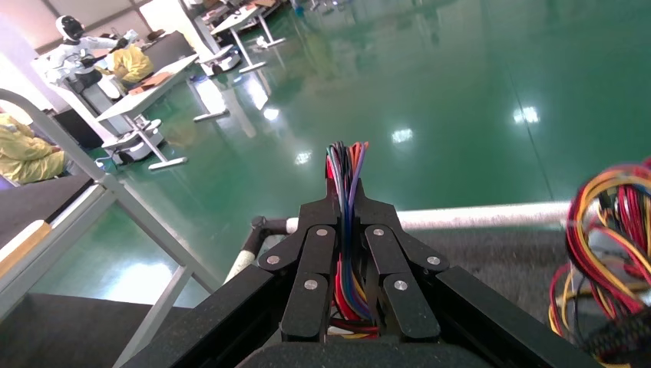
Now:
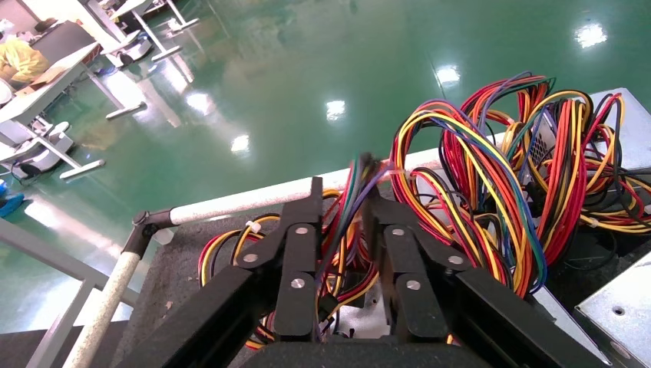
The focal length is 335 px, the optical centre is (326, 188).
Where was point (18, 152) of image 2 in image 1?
[120, 142]
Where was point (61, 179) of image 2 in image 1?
[149, 170]
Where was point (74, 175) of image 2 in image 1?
[160, 167]
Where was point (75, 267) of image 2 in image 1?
[178, 253]
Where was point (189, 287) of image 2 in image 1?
hidden
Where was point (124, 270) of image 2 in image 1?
[240, 265]
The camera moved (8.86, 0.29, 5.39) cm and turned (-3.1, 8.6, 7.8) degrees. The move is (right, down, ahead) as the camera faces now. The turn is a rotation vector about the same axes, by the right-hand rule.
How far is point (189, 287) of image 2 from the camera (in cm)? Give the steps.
In image 1: hidden, so can't triangulate
Estimated depth ≈ 49.0 cm
